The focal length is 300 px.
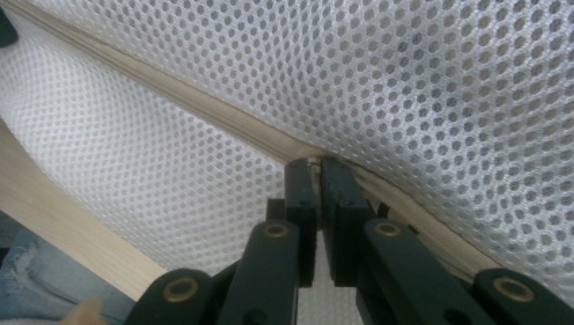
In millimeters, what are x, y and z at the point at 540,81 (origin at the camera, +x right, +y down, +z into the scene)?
(58, -18, 67)

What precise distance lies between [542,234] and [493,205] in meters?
0.013

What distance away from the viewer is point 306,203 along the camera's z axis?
0.075 metres

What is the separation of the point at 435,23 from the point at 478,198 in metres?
0.048

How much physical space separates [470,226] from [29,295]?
337 millimetres

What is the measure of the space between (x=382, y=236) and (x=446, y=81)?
43 mm

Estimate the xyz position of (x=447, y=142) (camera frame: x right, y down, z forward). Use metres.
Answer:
(0.043, -0.005, 0.078)

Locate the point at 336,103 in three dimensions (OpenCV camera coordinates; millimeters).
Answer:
(14, -17, 85)

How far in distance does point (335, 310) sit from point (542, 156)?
0.079 m

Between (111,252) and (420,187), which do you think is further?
(111,252)

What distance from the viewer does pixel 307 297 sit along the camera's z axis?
0.108m

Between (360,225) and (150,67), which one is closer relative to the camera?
(360,225)

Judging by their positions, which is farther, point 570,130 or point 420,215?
point 420,215

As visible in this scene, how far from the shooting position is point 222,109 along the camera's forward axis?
0.101m

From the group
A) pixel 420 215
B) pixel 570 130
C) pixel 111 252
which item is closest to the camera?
pixel 570 130

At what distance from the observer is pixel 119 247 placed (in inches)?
7.94

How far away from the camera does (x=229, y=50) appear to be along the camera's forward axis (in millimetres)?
92

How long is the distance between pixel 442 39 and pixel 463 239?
0.189 feet

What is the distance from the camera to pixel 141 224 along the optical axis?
0.121 m

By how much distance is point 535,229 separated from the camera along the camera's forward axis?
77 millimetres

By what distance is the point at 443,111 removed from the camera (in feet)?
0.252

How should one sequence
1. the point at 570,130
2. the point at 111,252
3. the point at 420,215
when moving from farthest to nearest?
the point at 111,252, the point at 420,215, the point at 570,130

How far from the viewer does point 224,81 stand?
9.7 cm
